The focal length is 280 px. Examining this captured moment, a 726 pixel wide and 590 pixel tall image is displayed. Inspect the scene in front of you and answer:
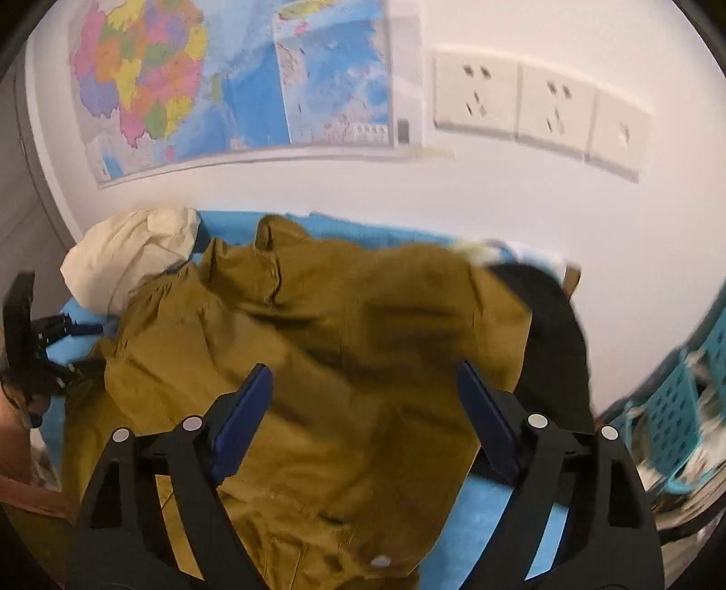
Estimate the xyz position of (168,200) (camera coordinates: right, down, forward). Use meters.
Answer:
(-0.408, -0.201, 0.459)

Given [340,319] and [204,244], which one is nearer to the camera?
[340,319]

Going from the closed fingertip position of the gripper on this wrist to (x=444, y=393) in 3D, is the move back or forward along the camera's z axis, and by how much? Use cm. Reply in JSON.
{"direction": "forward", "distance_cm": 5.5}

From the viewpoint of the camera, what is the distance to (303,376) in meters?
0.213

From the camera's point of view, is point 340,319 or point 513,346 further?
point 340,319

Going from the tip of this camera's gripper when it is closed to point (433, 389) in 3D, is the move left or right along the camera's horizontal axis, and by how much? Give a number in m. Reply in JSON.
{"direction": "right", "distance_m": 0.050}

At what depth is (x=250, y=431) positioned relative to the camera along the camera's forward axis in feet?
0.273

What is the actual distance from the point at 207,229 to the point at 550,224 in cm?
55.8

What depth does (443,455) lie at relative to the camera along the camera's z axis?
16.1 centimetres

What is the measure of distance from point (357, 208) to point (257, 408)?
1.077ft

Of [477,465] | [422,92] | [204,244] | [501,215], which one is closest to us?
[477,465]

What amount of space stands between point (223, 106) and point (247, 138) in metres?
0.066

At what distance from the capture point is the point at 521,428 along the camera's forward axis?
0.065 metres

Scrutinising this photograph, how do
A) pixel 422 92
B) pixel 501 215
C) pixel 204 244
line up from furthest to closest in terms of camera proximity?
pixel 204 244
pixel 501 215
pixel 422 92

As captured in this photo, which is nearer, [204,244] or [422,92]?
[422,92]

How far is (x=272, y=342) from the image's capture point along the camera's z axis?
0.766ft

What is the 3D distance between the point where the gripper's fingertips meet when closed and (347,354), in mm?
100

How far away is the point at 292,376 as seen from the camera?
21.4 cm

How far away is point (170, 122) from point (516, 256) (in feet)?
1.937

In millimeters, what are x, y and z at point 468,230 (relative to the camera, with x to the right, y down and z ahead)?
(145, -89, 353)

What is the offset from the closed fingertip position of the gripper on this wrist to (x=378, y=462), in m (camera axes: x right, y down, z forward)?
(0.010, 0.078, 0.039)

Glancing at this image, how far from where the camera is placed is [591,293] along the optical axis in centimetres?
32.0

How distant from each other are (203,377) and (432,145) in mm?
342

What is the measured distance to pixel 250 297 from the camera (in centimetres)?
31.3

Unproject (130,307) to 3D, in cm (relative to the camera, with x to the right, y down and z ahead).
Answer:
(-32.0, 1.6, 28.9)

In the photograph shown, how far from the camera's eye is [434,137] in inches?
11.02

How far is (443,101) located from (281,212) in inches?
11.12
